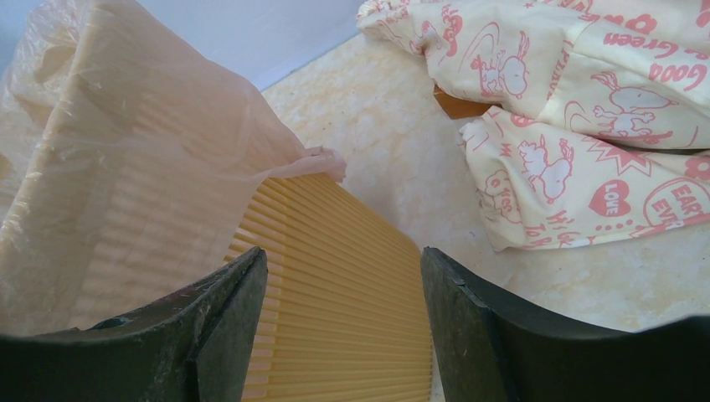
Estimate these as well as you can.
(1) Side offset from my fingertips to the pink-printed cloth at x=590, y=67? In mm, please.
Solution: right 153 mm
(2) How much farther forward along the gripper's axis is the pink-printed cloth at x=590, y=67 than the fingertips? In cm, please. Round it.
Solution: roughly 13 cm
